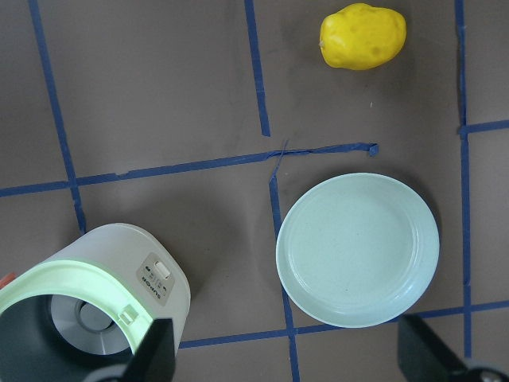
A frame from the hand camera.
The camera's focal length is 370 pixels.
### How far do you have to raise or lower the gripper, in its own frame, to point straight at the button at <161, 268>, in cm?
4.8 centimetres down

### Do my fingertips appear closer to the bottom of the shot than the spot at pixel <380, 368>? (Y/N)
N

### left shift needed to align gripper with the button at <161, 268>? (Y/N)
Y

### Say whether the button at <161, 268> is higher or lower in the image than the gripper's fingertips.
higher

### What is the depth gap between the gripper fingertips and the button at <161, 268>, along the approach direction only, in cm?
about 22.1 centimetres

